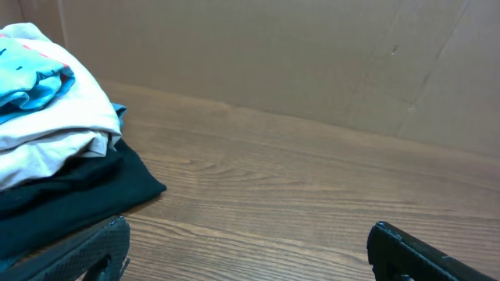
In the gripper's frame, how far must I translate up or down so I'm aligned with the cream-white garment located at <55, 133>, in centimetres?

down by 2.8

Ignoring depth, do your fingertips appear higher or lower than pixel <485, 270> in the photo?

Higher

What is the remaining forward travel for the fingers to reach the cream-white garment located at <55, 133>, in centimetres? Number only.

14.9

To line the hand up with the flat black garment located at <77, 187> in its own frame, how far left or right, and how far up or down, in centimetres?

left by 17.9, down by 8.6

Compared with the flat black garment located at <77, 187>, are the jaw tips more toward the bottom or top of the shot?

Bottom

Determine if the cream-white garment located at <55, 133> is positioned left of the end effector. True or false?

True

